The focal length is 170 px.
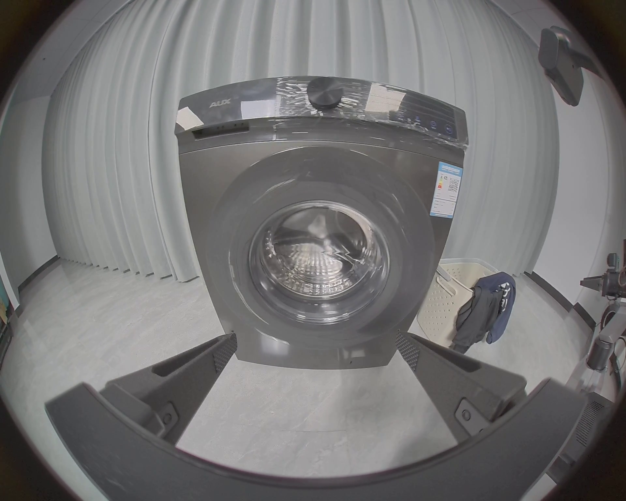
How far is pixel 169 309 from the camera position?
0.76 meters

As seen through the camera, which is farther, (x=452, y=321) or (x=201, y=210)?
(x=452, y=321)

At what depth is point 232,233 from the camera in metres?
0.31

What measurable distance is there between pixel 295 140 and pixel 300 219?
0.462 ft

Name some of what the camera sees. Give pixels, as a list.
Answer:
- round dial (324,92)

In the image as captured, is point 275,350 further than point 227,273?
Yes

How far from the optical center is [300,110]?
0.22 m

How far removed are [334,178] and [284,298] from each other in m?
0.32

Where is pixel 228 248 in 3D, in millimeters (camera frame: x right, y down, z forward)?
(-171, -3, 324)

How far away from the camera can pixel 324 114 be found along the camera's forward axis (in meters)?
0.23

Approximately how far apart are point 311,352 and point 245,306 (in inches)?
10.84

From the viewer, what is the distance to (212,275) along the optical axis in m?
0.34

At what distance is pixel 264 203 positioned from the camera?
290mm

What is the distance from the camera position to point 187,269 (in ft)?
3.21

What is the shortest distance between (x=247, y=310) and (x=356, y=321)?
27.1cm

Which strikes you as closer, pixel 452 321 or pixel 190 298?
pixel 452 321

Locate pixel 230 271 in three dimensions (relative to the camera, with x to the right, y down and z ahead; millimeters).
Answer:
(-179, 46, 346)

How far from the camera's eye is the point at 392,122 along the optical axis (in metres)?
0.23
